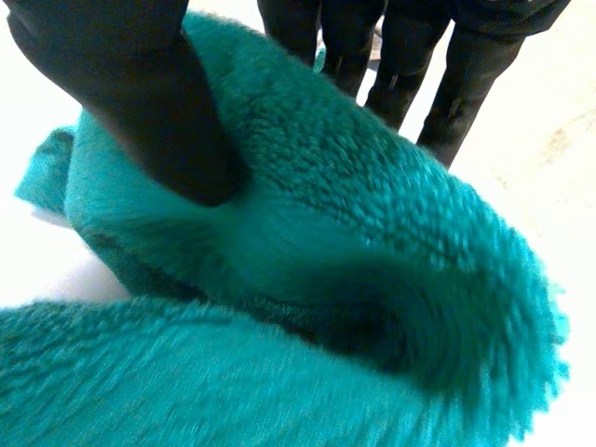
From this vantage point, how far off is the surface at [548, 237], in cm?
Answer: About 60.9 cm.
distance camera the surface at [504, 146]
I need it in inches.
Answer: About 25.7 in.
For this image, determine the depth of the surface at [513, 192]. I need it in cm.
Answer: About 64.4 cm.
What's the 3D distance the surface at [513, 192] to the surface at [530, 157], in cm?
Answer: About 6.4 cm.
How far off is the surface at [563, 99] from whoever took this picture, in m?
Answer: About 0.590 m.
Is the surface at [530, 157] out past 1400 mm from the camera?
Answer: No.
